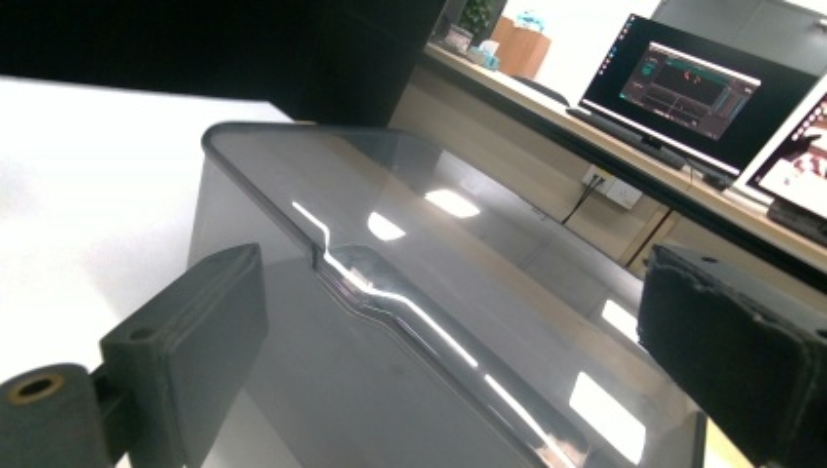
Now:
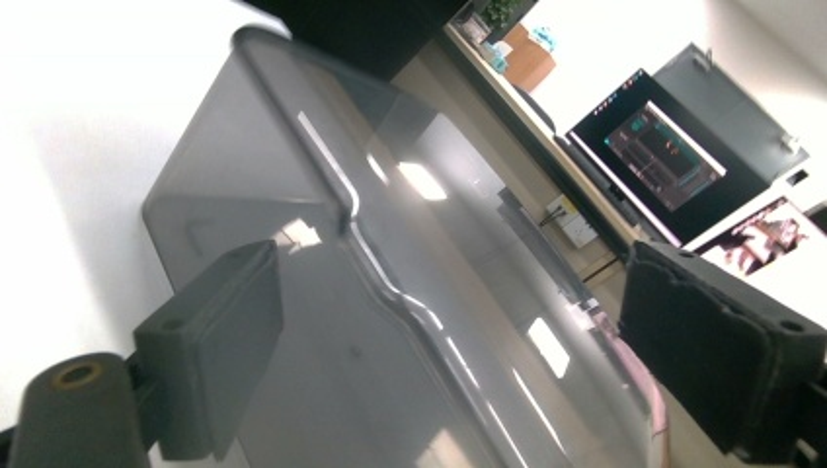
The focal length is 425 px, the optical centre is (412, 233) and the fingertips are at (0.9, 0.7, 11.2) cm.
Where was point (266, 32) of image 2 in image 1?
[232, 124]
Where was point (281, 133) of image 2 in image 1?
[260, 206]
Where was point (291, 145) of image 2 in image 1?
[270, 212]
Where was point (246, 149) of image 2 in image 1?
[240, 227]
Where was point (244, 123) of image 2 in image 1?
[232, 207]
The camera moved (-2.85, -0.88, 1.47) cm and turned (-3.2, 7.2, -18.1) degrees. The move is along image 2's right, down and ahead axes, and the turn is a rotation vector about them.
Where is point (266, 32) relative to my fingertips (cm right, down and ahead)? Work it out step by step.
In image 1: (232, 124)
Lens distortion: small
Corrected for the turn = (232, 124) rotated by (3.2, -7.2, 18.1) degrees = (213, 28)
Shift in x = 213 - 266 = -53 px
Pixels from centre = 213 - 412 = -199 px
Depth = (focal length * move right - pixels from centre * move ahead) / shift = (425 * (-2.85) - (-199) * 1.47) / (-53) = (-1211.25 - (-292.53)) / (-53) = -918.72 / (-53) = 17.3 cm
Right of the camera = (x - centre x) * depth / focal length = (266 - 412) * 17.3 / 425 = -5.9 cm
Down from the camera = (y - centre y) * depth / focal length = (32 - 233) * 17.3 / 425 = -8.2 cm
From the fingertips = (right, down, depth) - fingertips = (-5.9, -8.2, 17.3) - (0.9, 0.7, 11.2) = (-6.8, -8.9, 6.1) cm
Between the fingers? no
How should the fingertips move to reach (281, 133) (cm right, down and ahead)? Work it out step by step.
In image 1: (260, 206)
Lens distortion: small
Corrected for the turn = (260, 206) rotated by (3.2, -7.2, 18.1) degrees = (217, 123)
Shift in x = 217 - 281 = -64 px
Pixels from centre = 217 - 412 = -195 px
Depth = (focal length * move right - pixels from centre * move ahead) / shift = (425 * (-2.85) - (-195) * 1.47) / (-64) = (-1211.25 - (-286.65)) / (-64) = -924.6 / (-64) = 14.4 cm
Right of the camera = (x - centre x) * depth / focal length = (281 - 412) * 14.4 / 425 = -4.4 cm
Down from the camera = (y - centre y) * depth / focal length = (133 - 233) * 14.4 / 425 = -3.4 cm
From the fingertips = (right, down, depth) - fingertips = (-4.4, -3.4, 14.4) - (0.9, 0.7, 11.2) = (-5.3, -4.1, 3.2) cm
Between the fingers? no
